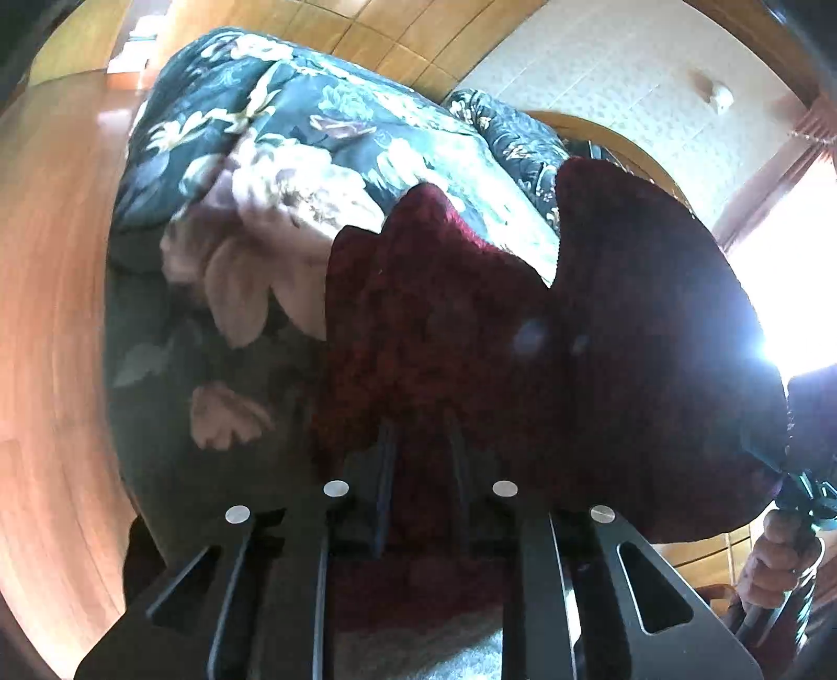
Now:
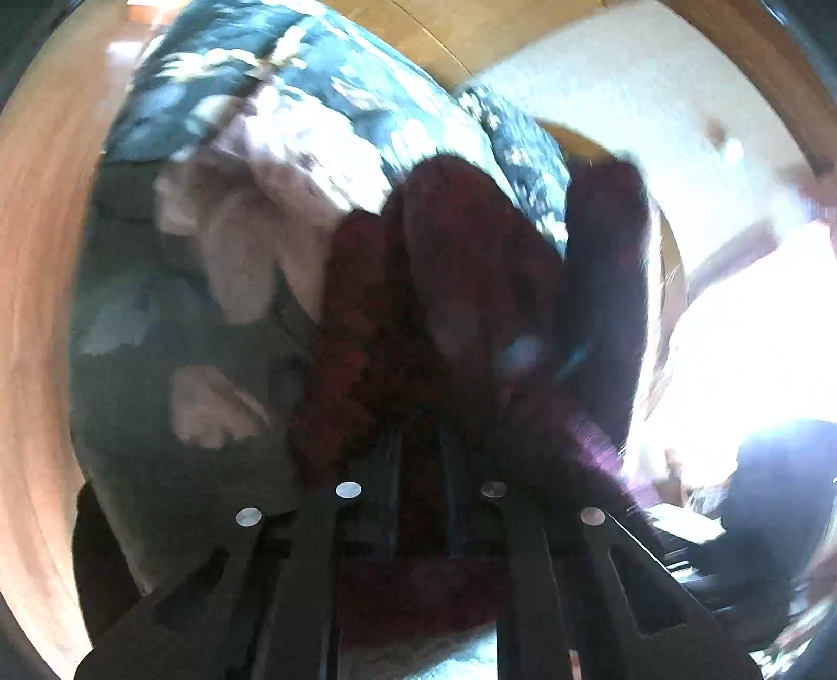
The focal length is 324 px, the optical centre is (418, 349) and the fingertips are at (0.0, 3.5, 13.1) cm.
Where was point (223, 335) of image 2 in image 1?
[229, 357]
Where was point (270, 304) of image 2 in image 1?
[269, 327]
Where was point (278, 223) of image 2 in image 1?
[269, 258]
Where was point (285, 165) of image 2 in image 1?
[270, 207]
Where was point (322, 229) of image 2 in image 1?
[311, 257]
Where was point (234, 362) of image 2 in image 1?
[241, 378]
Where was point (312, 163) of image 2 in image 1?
[296, 200]
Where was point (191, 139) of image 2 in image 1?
[184, 201]
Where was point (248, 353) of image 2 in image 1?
[252, 370]
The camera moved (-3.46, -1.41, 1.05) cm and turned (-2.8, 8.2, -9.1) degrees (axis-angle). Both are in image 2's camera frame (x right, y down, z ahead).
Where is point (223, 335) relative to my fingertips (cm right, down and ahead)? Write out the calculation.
Match in image 1: (229, 357)
Lens distortion: too large to triangulate
Estimated depth ≈ 12.8 cm
Right of the camera ≈ -8.9 cm
Down from the camera ≈ -0.7 cm
From the fingertips = (right, down, depth) − fingertips = (-8.9, -0.7, 12.8) − (0.0, 3.5, 13.1) = (-8.9, -4.2, -0.3) cm
Between the fingers? no
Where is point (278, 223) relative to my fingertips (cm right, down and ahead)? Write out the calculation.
Match in image 1: (269, 258)
Lens distortion: significant, but it mostly cancels in the depth
Corrected for the turn = (269, 258) rotated by (2.8, -8.2, 9.1) degrees = (225, 204)
Parallax in x = 225 − 278 = -53 px
Pixels from centre = 225 − 418 = -193 px
Depth = (focal length × move right − pixels from centre × move ahead) / parallax = (324 × (-3.46) − (-193) × 1.05) / (-53) = (-1121.04 − (-202.65)) / (-53) = -918.39 / (-53) = 17.3 cm
Right of the camera ≈ -8.5 cm
Down from the camera ≈ -7.7 cm
From the fingertips = (right, down, depth) − fingertips = (-8.5, -7.7, 17.3) − (0.0, 3.5, 13.1) = (-8.5, -11.2, 4.2) cm
Between the fingers? no
